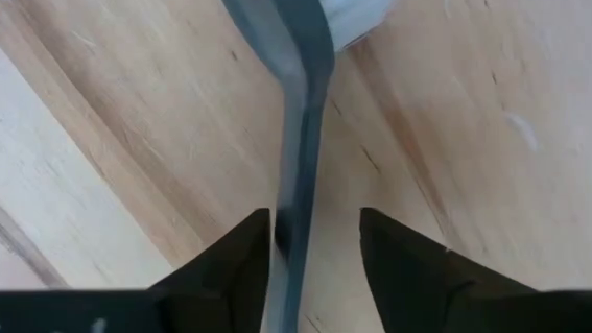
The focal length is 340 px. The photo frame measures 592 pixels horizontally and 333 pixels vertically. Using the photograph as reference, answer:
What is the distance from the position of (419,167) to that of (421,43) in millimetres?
38

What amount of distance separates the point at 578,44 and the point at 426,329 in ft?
0.294

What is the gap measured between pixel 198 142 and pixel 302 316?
0.077 metres

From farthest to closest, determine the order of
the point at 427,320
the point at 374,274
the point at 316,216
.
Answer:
the point at 316,216, the point at 374,274, the point at 427,320

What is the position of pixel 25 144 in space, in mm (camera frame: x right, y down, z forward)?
(-95, -8, 115)

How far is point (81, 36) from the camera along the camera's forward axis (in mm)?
102

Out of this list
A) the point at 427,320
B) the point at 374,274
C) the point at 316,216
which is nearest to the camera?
the point at 427,320

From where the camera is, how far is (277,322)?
12.8 centimetres

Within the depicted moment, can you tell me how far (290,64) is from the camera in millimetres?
95

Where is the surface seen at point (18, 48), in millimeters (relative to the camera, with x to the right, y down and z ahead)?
(-89, -38, 105)

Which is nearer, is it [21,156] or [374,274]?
[374,274]

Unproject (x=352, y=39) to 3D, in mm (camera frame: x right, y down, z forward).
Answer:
(16, -37, 98)

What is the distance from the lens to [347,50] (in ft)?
0.326

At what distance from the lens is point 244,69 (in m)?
0.103

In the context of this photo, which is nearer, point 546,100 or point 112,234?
point 546,100

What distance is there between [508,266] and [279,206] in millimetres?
82

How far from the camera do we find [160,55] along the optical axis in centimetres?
10.3

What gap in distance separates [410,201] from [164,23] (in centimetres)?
9.6

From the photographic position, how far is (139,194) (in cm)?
11.8

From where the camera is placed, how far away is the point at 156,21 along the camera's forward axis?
0.328ft

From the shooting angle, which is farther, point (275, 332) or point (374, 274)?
point (275, 332)

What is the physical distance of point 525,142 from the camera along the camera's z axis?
10.5 centimetres
